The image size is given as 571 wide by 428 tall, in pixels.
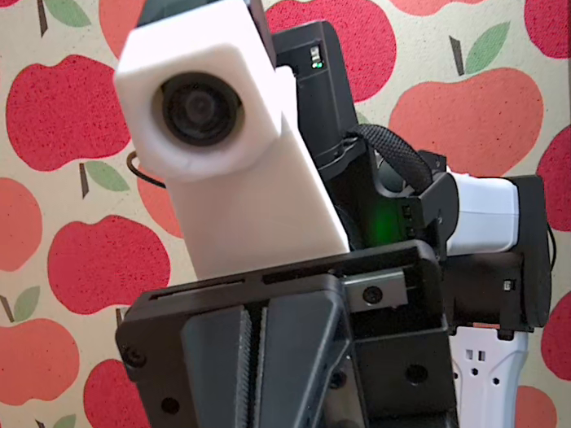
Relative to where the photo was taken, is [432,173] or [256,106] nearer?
[256,106]

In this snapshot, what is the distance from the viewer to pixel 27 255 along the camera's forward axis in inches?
30.68

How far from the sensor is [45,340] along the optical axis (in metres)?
0.800

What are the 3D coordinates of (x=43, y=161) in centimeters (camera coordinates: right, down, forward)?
(-34.5, -6.7, 75.6)

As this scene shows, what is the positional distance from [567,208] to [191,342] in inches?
28.54

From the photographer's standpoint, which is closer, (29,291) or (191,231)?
(191,231)

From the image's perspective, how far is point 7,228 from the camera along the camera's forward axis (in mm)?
773

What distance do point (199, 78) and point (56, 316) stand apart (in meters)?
0.759

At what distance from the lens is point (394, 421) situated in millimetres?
169

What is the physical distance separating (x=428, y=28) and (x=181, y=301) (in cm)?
63.8

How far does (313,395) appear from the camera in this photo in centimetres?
12.8

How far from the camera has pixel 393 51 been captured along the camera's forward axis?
0.730m

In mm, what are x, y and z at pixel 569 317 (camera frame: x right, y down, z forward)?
(385, 138, 782)

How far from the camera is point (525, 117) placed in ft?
2.434

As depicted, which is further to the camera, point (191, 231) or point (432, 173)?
point (432, 173)

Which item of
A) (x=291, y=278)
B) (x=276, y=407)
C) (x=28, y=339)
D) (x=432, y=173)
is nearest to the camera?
(x=276, y=407)

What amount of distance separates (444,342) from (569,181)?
26.28 inches

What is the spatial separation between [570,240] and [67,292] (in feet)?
2.311

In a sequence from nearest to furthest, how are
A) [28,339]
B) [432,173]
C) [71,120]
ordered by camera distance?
[432,173], [71,120], [28,339]

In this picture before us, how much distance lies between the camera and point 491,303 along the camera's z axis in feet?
1.607

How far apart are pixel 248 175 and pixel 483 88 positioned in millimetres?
643

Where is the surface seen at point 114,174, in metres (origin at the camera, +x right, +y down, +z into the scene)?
(-0.242, -0.048, 0.756)

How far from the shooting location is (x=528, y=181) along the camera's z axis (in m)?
0.497
